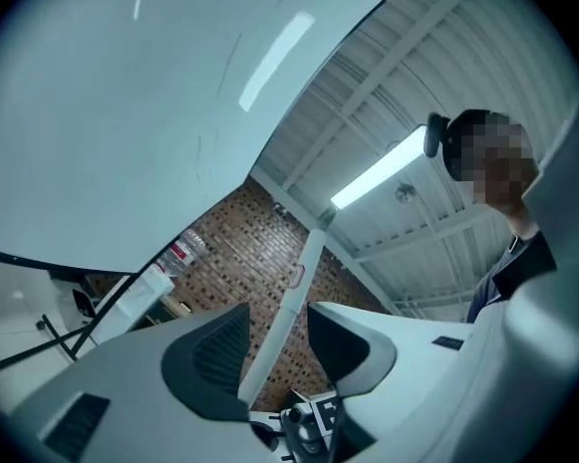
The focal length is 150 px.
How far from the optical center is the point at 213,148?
35.4 cm

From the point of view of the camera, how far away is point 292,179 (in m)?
2.004

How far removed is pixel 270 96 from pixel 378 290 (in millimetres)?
3078

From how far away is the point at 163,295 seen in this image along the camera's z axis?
874 millimetres

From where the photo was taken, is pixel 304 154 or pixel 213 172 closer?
pixel 213 172

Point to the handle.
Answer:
[291,295]

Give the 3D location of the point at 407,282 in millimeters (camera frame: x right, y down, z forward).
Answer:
(2102, 919, 2298)

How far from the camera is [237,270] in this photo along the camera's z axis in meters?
1.483

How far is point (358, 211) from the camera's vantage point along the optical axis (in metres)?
2.014

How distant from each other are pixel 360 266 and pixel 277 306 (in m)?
1.622

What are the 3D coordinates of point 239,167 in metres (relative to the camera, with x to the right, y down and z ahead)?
(-0.238, -0.308, 0.662)

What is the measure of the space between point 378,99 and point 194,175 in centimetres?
168.8

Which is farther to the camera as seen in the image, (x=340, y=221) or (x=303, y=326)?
(x=340, y=221)

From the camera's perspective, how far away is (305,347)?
1.534m

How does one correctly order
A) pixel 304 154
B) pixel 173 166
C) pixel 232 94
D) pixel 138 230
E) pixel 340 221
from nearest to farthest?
pixel 232 94 → pixel 173 166 → pixel 138 230 → pixel 304 154 → pixel 340 221

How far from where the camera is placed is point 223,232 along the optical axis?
1534 millimetres

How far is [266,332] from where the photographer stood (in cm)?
140.4

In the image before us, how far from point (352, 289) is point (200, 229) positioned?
2.225m
